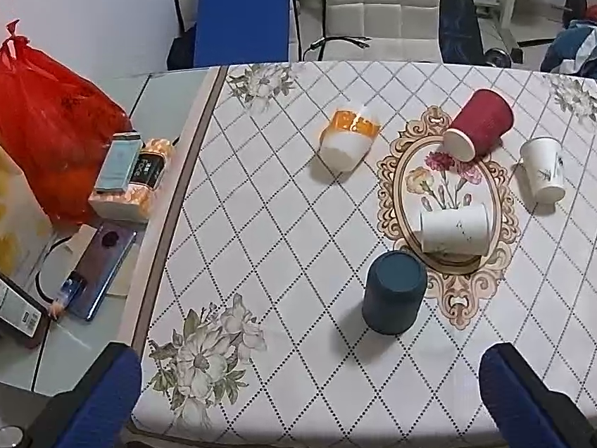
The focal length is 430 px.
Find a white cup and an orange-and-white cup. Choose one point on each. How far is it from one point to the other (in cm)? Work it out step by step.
White cup: at (541, 158), depth ≈ 58.0 cm
Orange-and-white cup: at (346, 141), depth ≈ 61.5 cm
Offset in the image plane ≈ 29.8 cm
Depth offset = 61.5 - 58.0 = 3.5 cm
Distance = √(offset in the image plane² + depth offset²) = √(29.8² + 3.5²) = 30.0 cm
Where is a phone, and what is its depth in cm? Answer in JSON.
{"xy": [111, 243], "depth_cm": 60.5}
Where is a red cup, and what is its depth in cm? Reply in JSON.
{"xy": [486, 116], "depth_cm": 61.8}
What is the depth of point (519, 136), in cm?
68.3
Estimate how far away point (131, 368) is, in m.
0.10
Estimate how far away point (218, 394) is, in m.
0.48
